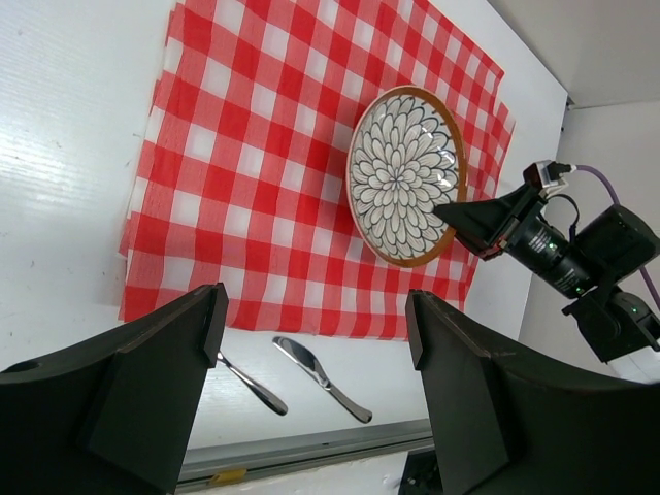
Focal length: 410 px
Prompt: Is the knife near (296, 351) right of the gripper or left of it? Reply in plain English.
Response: Relative to my fingers, the knife near (296, 351) is on my left.

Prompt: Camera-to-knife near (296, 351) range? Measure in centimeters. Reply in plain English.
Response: The distance between the lens and the knife near (296, 351) is 49.3 cm.

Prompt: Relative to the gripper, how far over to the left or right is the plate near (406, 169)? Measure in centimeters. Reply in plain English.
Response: The sideways correction needed to align the end effector with the plate near (406, 169) is 10.0 cm right.

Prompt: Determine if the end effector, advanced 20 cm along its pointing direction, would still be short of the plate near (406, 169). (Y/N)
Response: Y

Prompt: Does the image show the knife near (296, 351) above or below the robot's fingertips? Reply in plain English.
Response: The knife near (296, 351) appears below the robot's fingertips in the image.

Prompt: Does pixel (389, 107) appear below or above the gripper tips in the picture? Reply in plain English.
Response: Pixel (389, 107) appears above the gripper tips in the picture.

